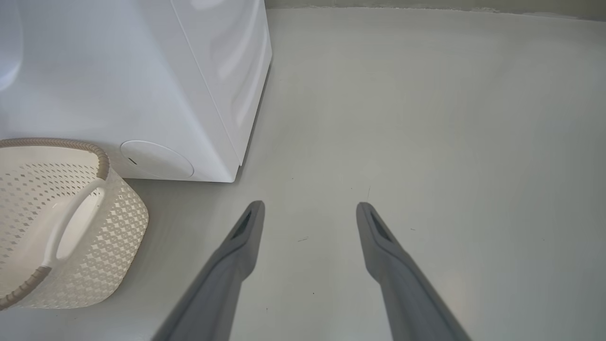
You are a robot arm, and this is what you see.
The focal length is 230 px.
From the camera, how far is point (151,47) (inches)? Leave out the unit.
7.3
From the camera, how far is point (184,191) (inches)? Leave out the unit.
15.0
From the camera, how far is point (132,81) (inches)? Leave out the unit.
8.4
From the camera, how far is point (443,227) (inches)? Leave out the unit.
12.4
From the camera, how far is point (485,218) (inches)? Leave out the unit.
12.5
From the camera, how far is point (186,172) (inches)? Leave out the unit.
13.5
